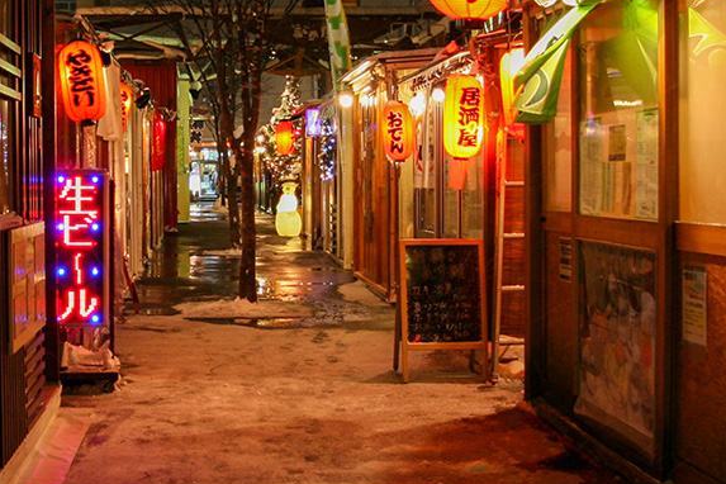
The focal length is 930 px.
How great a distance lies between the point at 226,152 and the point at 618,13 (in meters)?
27.3

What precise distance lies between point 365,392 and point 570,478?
3178 mm

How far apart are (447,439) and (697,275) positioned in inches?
114

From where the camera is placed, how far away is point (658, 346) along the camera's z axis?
20.4ft

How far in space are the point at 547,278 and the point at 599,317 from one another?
1.30 metres

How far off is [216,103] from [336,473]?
69.8ft

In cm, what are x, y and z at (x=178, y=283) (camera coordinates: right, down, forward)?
(-368, 81, 1888)

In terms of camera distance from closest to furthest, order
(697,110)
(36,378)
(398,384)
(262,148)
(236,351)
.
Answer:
(697,110) < (36,378) < (398,384) < (236,351) < (262,148)

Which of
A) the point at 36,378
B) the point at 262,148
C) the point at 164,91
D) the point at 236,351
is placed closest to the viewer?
the point at 36,378

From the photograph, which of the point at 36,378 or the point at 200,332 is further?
the point at 200,332

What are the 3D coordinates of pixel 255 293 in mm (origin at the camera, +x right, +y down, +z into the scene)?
(-1790, 853, 15768)

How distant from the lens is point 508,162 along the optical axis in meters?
11.0

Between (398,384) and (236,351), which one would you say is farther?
(236,351)

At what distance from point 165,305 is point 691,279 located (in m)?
11.2

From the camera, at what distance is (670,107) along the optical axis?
19.9ft

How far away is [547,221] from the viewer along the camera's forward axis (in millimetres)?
8504

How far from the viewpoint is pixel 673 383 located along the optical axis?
20.1ft

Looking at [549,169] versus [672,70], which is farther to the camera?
[549,169]

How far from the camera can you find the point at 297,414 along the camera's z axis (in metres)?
8.73

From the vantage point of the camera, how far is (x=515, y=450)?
7552 millimetres

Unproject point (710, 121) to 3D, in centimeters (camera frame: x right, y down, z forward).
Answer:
(219, -76, 572)

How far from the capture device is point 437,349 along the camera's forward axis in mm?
10105

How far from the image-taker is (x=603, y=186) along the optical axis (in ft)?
24.0
